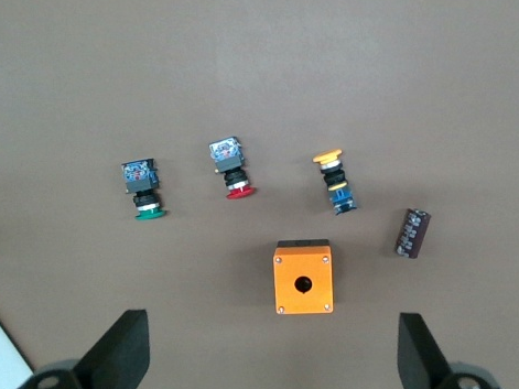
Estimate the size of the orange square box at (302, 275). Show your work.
Actual size: about 9.2 cm
Edges: (302, 241), (304, 313)
Size in the image = sqrt((304 - 302)^2 + (313 - 241)^2) = 72 px
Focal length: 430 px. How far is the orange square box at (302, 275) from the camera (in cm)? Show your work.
Depth = focal length * actual size / size in the image = 430 * 9.2 / 72 = 54.9 cm
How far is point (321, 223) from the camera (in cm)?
58.7
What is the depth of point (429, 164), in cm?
57.2
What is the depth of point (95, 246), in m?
0.600
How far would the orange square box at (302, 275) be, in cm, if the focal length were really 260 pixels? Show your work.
Depth = focal length * actual size / size in the image = 260 * 9.2 / 72 = 33.2 cm
